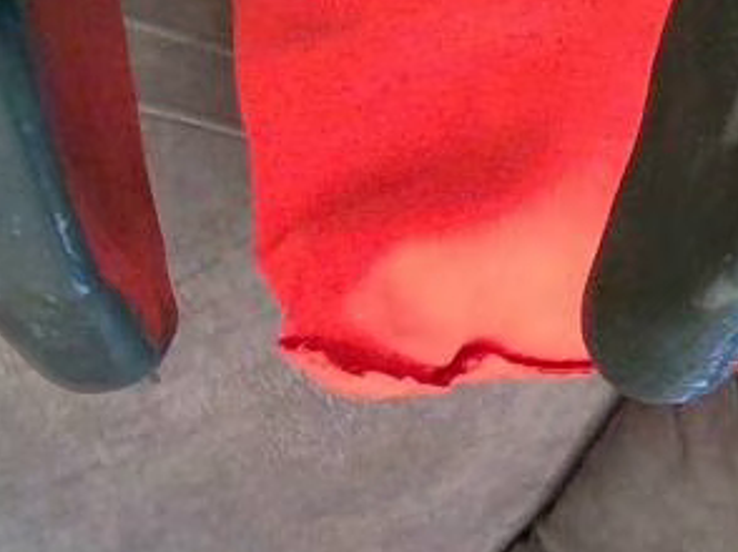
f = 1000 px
Distance (point (440, 53), the pillow near (488, 69)) (centimetres): 1.5
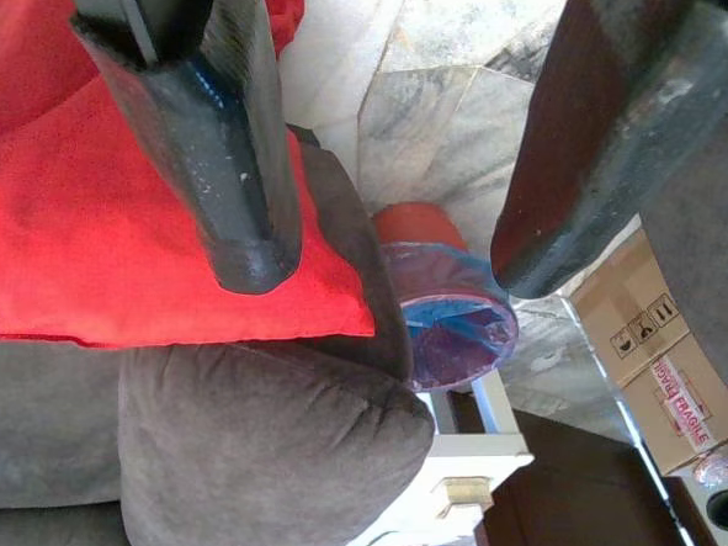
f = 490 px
Distance (the pillow near (95, 216), point (642, 344)) (centimetres): 98.3
